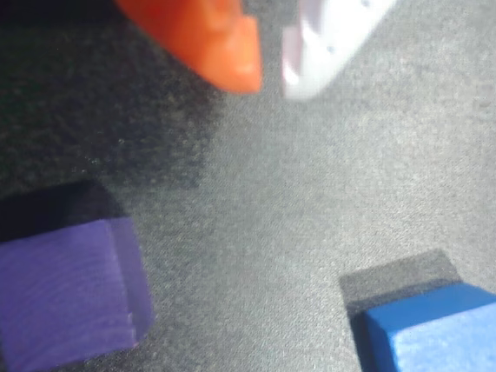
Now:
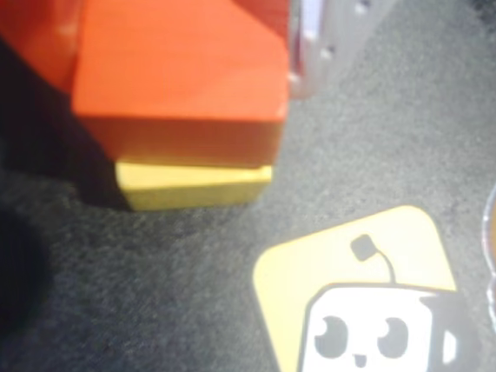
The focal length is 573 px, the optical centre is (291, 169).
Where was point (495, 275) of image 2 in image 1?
out of view
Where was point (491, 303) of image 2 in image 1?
out of view
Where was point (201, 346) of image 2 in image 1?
out of view
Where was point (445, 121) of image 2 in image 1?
out of view
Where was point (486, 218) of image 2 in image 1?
out of view
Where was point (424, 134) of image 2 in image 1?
out of view
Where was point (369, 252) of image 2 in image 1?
out of view
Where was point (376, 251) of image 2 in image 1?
out of view
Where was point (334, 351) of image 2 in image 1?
out of view
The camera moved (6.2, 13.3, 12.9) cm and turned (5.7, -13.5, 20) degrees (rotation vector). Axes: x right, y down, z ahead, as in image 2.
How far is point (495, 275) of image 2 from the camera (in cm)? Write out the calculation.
Same point in image 1: out of view, so can't triangulate
Depth by eye ≈ 11.4 cm
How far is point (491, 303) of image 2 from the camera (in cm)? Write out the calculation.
Same point in image 1: out of view, so can't triangulate
Depth by eye ≈ 11.3 cm
